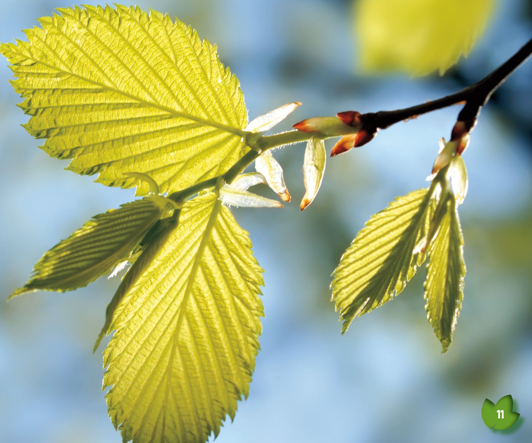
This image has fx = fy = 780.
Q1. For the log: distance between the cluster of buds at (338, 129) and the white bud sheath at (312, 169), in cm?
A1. 1.0 cm

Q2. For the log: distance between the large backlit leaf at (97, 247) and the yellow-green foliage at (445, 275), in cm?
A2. 7.8 cm

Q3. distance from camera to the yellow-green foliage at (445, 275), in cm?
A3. 17.7 cm

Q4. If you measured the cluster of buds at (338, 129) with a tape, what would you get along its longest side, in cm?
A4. 1.7 cm

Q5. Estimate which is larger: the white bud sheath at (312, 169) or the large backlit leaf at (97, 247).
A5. The large backlit leaf

